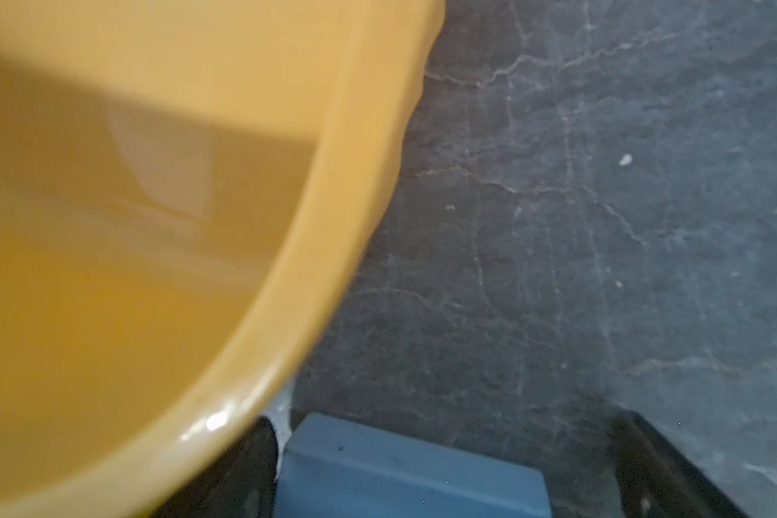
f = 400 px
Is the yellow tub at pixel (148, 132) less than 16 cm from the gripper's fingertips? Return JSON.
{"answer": true}
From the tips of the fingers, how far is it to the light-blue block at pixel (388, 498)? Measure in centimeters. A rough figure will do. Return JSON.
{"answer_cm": 2}
